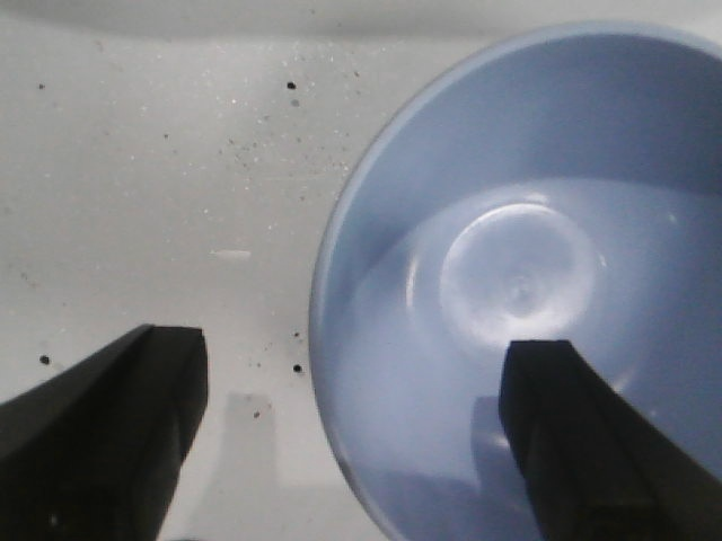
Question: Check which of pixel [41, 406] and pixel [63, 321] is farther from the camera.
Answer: pixel [63, 321]

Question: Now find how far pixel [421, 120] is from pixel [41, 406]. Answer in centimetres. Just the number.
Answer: 9.5

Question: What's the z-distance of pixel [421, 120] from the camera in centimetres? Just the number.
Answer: 13.1

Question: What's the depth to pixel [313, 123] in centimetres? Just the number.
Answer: 18.0

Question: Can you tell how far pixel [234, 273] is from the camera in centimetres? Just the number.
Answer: 18.1

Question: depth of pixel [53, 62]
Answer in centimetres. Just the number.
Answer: 17.4

